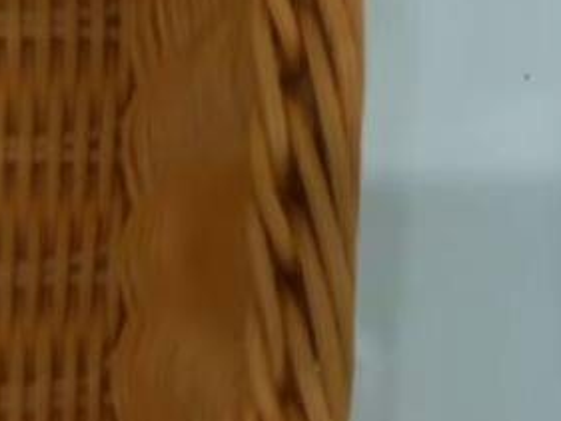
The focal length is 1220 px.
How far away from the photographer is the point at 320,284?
165 mm

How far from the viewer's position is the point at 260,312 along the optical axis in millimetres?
165

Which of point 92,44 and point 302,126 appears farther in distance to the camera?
point 92,44

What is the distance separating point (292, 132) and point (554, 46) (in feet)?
0.326

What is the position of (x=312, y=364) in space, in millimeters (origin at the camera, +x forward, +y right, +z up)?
(165, 4, -21)

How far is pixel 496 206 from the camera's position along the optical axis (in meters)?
0.246

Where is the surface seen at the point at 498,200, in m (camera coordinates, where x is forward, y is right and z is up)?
(0.246, 0.043, 0.002)

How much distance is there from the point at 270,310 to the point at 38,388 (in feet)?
0.276

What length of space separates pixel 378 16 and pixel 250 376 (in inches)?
4.17

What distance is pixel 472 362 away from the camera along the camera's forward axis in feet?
0.800

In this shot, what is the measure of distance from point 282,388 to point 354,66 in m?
0.044

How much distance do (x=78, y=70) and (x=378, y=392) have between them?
87 mm

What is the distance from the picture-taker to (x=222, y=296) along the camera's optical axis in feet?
0.584

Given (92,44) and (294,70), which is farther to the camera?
(92,44)

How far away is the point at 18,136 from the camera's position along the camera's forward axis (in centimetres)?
23.8

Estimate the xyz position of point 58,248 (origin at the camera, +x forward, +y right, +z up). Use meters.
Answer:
(0.234, -0.043, -0.007)

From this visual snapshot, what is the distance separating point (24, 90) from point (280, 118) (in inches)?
3.39

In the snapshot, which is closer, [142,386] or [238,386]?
[238,386]

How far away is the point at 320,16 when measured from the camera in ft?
0.548

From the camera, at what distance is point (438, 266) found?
0.804 ft

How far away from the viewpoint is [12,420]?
23.1 cm
